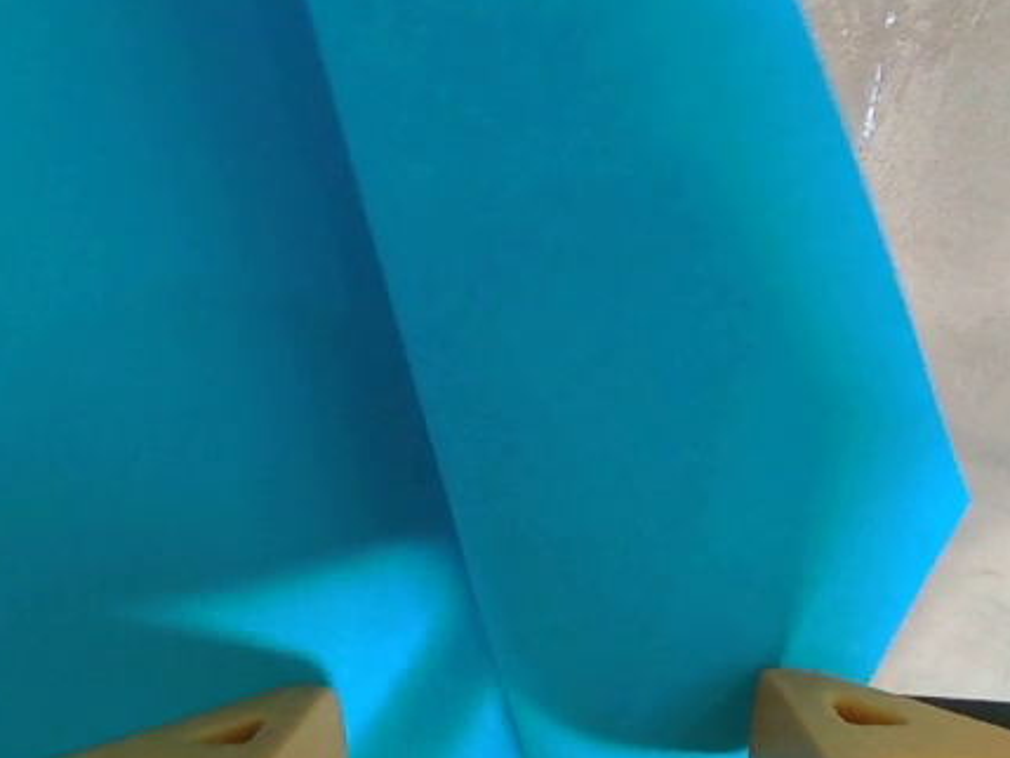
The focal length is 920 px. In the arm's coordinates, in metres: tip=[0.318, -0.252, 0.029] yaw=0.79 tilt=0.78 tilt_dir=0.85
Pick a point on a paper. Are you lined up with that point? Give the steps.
Paper: at (566, 290)
Where the gripper would land if lowered straight down: (521, 702)
Error right in the image ≈ 0.003 m
Error up in the image ≈ 0.045 m
Image right, in the arm's axes = (cos(yaw), sin(yaw)) = (cos(0.79), sin(0.79)) = (0.704, 0.710)
Image up, in the arm's axes = (-sin(yaw), cos(yaw)) = (-0.710, 0.704)
Move = error right × image right + error up × image up = 0.003 × (0.704, 0.710) + 0.045 × (-0.710, 0.704) = (-0.030, 0.034) m
Target = tip + move = (0.318, -0.252) + (-0.030, 0.034) = (0.288, -0.218) m
Distance to move = √((-0.030)² + 0.034²) = 0.045 m
Lined up (within 0.02 m)? 0.045 ≥ 0.02, so no
